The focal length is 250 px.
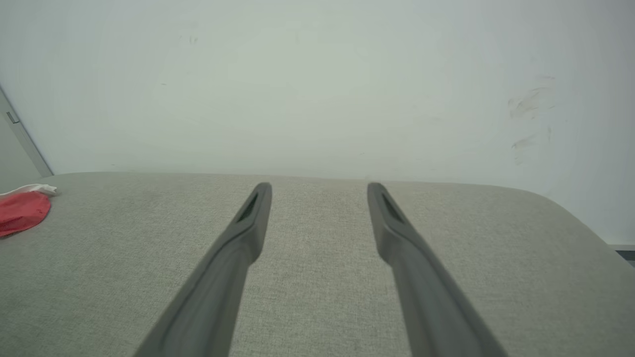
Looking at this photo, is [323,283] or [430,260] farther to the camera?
[323,283]

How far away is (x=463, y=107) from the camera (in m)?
0.529

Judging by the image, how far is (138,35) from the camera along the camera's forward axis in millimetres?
538

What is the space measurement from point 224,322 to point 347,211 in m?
0.303

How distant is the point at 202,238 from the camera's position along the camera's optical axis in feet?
1.026

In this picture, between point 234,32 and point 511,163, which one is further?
point 511,163

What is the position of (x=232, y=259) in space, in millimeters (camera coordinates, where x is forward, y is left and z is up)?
(73, 25, -25)

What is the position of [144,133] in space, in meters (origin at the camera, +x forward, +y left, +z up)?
(0.659, 0.475, 0.115)

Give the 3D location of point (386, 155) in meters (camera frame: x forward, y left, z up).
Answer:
(0.604, -0.175, 0.049)

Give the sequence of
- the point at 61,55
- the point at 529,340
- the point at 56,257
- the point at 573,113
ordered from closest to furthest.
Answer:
1. the point at 529,340
2. the point at 56,257
3. the point at 573,113
4. the point at 61,55

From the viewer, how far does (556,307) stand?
22.2 centimetres

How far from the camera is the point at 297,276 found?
25.9 cm

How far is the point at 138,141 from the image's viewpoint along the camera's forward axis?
0.674m

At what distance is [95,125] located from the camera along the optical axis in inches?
26.28

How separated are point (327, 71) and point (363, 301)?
459mm

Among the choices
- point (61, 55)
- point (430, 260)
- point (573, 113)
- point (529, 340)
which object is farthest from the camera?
point (61, 55)

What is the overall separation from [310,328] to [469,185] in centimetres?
38.7

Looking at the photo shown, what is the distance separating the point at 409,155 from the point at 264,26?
0.440m

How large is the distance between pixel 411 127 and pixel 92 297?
609 mm

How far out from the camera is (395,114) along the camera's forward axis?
0.553m

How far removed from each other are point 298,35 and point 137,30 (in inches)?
14.78

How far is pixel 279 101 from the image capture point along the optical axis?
570 millimetres

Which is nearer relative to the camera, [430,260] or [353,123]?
[430,260]
